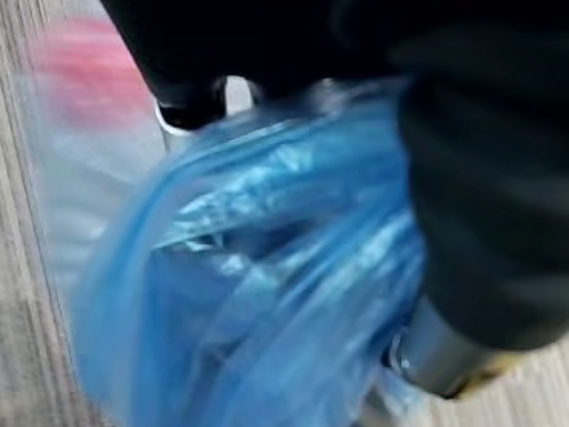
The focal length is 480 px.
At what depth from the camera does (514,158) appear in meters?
0.055

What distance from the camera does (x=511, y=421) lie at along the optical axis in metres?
0.903

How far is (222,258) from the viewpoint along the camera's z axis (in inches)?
4.33

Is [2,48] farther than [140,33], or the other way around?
[2,48]

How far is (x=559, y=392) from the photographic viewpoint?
100.7 cm

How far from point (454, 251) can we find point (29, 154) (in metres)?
0.634

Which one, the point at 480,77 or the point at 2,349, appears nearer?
the point at 480,77

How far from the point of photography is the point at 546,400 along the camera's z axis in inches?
38.42

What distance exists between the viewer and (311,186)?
107mm

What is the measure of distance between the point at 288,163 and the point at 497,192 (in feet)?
0.190

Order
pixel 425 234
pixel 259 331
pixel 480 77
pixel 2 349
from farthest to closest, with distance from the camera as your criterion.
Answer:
pixel 2 349
pixel 259 331
pixel 425 234
pixel 480 77

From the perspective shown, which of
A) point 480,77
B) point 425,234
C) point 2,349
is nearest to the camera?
point 480,77

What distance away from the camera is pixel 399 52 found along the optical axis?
0.209ft

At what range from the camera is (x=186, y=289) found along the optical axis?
0.114 meters

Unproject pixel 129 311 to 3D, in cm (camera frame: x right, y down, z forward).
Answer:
(-3.7, 2.4, 12.4)

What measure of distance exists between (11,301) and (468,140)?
1.940 feet

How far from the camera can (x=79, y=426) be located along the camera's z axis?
0.541 meters

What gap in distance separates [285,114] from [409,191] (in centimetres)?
4.1

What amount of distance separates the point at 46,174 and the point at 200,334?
1.843 ft

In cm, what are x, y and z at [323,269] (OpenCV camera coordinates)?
(0.8, 1.2, 10.5)

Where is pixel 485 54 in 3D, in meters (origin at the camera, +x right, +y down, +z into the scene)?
(0.022, -0.017, 0.054)

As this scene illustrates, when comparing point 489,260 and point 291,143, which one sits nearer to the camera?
point 489,260

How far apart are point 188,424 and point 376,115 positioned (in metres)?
0.088
